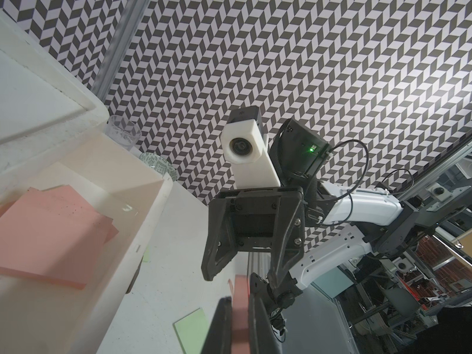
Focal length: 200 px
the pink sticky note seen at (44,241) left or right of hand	Left.
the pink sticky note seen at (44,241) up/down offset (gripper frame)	Down 3 centimetres.
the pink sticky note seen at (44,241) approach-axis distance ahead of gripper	8 centimetres.
